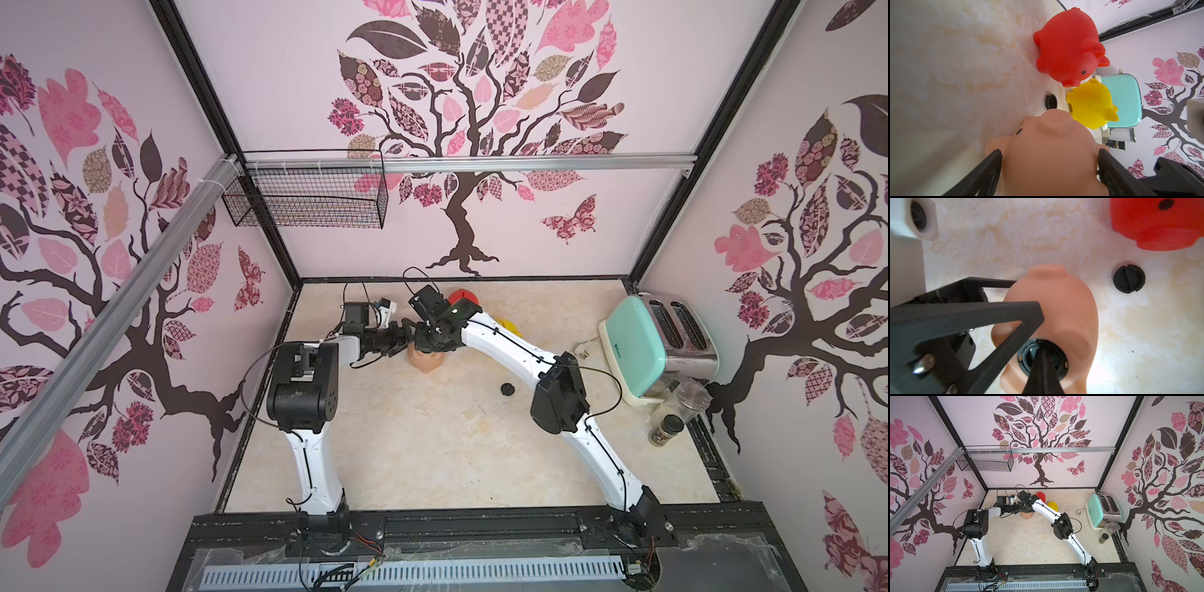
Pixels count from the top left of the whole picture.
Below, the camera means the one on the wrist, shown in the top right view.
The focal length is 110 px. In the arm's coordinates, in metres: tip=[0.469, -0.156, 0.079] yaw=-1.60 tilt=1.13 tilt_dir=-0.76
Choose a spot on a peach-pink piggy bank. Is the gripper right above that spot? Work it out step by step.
Peach-pink piggy bank: pixel (1051, 129)
Spot straight below the gripper: (1048, 155)
Error right in the image ~ -0.002 m
Error up in the image ~ 0.021 m
Image right, in the arm's axes = (cos(yaw), sin(yaw)) = (cos(-1.60), sin(-1.60)) = (-0.029, -1.000)
Image up, in the arm's axes = (-sin(yaw), cos(yaw)) = (1.000, -0.029)
Move = error right * image right + error up * image up = -0.002 * (-0.029, -1.000) + 0.021 * (1.000, -0.029) = (0.021, 0.001) m
New position = tip + move = (0.469, -0.156) + (0.021, 0.001) = (0.490, -0.155) m
Distance to move = sqrt(0.021**2 + 0.001**2) = 0.021 m
Lined up (within 0.02 m)? 0.021 >= 0.02, so no
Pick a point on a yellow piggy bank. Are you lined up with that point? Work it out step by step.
Yellow piggy bank: pixel (1090, 104)
Spot straight below the gripper: (1048, 155)
Error right in the image ~ 0.181 m
Error up in the image ~ 0.067 m
Image right, in the arm's axes = (cos(yaw), sin(yaw)) = (cos(-1.60), sin(-1.60)) = (-0.029, -1.000)
Image up, in the arm's axes = (-sin(yaw), cos(yaw)) = (1.000, -0.029)
Move = error right * image right + error up * image up = 0.181 * (-0.029, -1.000) + 0.067 * (1.000, -0.029) = (0.062, -0.183) m
New position = tip + move = (0.469, -0.156) + (0.062, -0.183) = (0.531, -0.339) m
Distance to move = sqrt(0.062**2 + (-0.183)**2) = 0.193 m
Lined up (within 0.02 m)? 0.193 >= 0.02, so no
